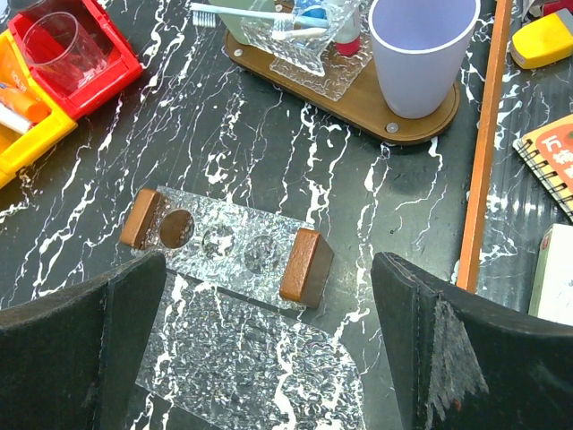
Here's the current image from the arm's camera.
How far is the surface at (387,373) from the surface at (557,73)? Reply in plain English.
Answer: The segment joining the surface at (387,373) and the surface at (557,73) has a length of 33.7 cm.
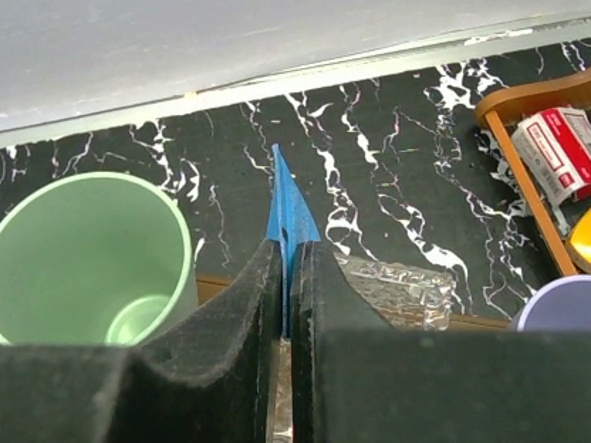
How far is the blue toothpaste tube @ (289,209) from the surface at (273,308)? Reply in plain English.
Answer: The segment joining the blue toothpaste tube @ (289,209) and the surface at (273,308) has a length of 3.3 cm.
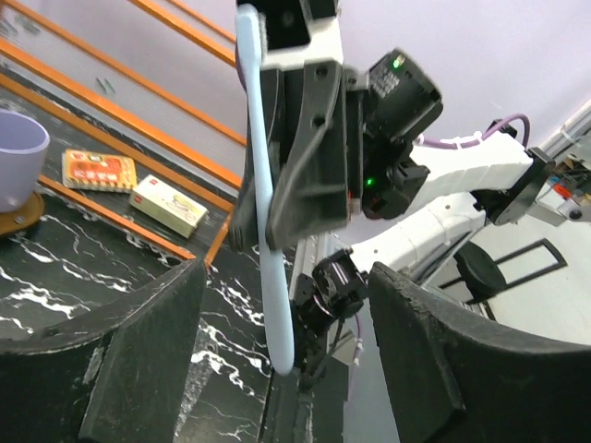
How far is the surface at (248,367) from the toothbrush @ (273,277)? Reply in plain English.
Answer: The segment joining the surface at (248,367) and the toothbrush @ (273,277) has a length of 37.0 cm.
